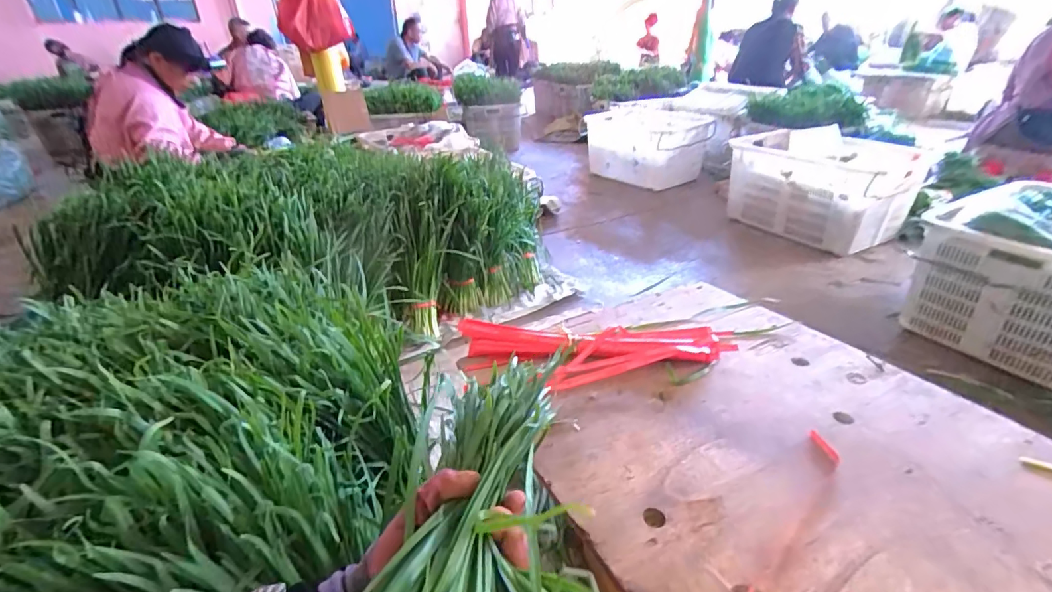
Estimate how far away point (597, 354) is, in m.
0.658
